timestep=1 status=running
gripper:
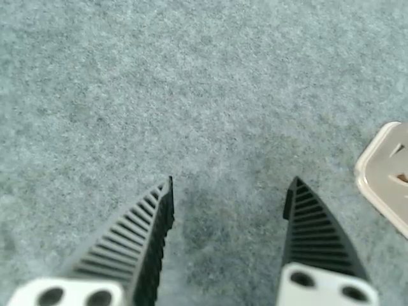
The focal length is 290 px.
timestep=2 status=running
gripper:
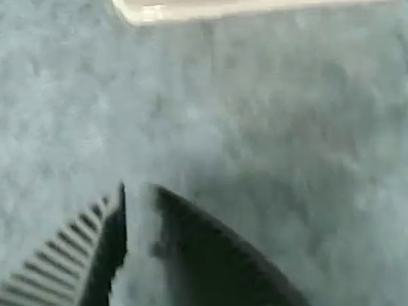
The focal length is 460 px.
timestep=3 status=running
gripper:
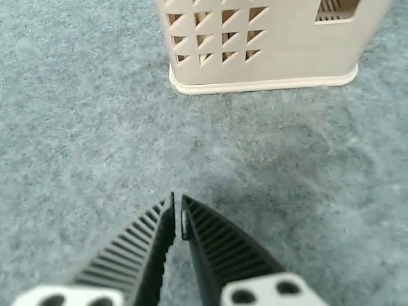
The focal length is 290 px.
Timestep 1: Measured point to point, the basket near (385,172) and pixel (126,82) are 18 cm apart.
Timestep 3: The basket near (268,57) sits 19 cm from the camera.
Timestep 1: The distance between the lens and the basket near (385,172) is 19 cm.
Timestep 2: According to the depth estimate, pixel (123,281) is 17 cm from the camera.
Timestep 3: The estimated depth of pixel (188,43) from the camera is 18 cm.
